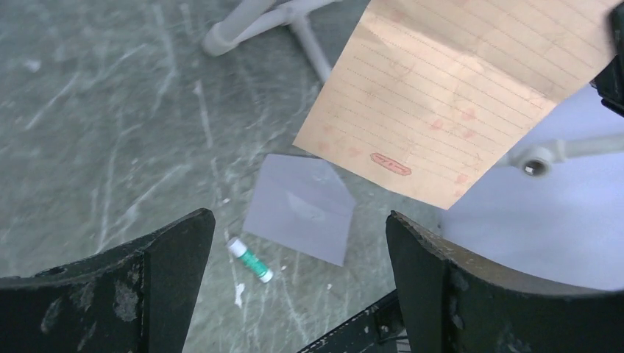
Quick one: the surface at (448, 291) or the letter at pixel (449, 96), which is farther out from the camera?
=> the letter at pixel (449, 96)
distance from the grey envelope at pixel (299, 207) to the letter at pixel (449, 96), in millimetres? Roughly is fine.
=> 376 millimetres
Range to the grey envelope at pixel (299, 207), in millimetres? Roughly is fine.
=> 539 millimetres
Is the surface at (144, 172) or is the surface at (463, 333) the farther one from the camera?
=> the surface at (144, 172)
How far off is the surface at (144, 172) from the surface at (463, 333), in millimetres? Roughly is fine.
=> 398 millimetres
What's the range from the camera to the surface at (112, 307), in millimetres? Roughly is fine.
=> 75 millimetres
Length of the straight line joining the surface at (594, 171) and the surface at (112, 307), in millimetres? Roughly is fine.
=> 857 millimetres
